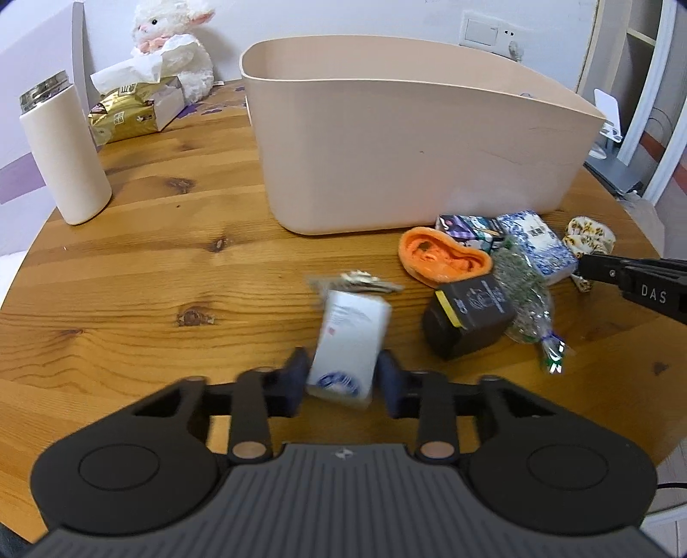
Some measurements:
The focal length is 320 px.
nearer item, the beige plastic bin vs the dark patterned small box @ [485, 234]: the beige plastic bin
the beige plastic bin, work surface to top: 120 mm
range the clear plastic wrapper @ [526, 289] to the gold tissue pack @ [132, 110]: 517 mm
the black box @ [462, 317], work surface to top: 32 mm
